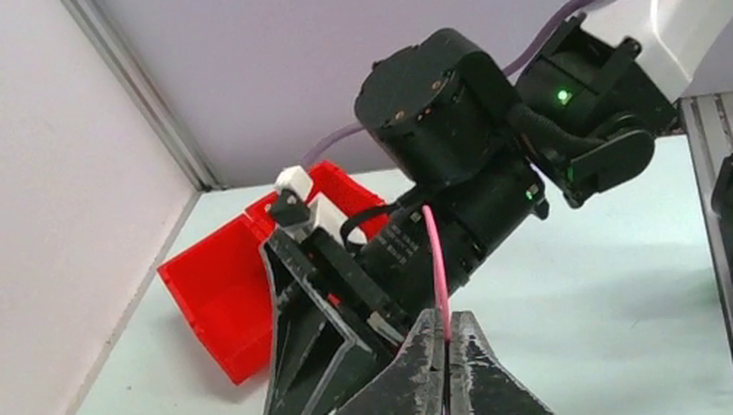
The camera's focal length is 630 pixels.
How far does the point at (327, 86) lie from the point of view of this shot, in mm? Depth: 900 mm.
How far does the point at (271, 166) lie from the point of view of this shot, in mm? I'd estimate 1023 mm.
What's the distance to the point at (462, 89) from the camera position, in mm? I'd estimate 300 mm.
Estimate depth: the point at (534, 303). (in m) Looks like 0.632 m.
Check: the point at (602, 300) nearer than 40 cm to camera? no
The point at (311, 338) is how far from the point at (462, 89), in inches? Around 5.7 in.
